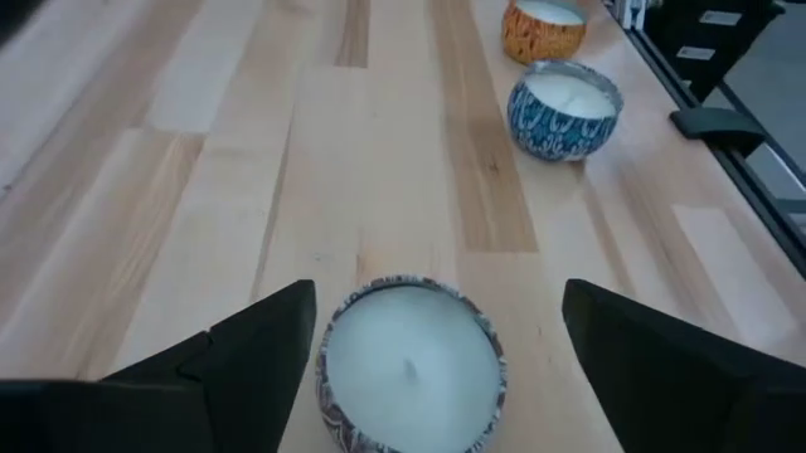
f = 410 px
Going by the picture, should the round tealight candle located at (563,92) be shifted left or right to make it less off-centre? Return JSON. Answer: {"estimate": "left"}
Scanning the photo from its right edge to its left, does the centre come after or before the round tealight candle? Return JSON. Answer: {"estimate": "after"}
